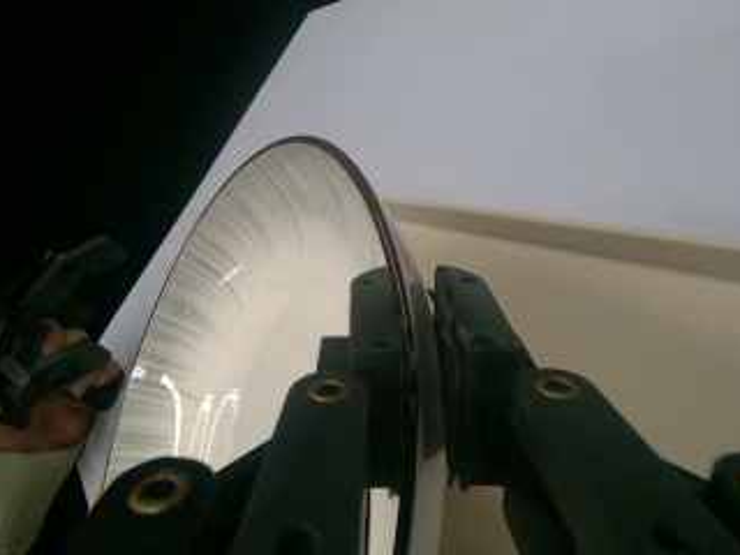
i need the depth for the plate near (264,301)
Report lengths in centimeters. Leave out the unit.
19.2
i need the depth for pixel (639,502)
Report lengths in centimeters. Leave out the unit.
4.9
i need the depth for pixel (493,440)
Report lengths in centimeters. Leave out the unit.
7.6
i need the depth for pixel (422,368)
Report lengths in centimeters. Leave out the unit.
8.2
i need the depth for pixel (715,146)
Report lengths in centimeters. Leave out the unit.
17.9
